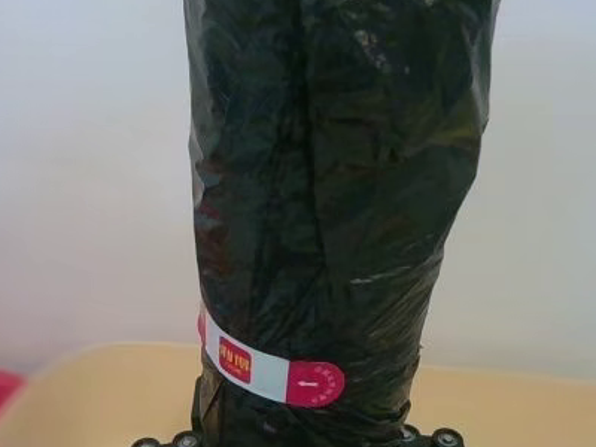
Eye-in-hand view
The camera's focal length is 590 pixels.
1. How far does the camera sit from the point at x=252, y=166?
around 8.6 cm
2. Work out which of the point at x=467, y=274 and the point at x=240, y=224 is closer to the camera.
the point at x=240, y=224
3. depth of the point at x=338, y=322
around 9.7 cm
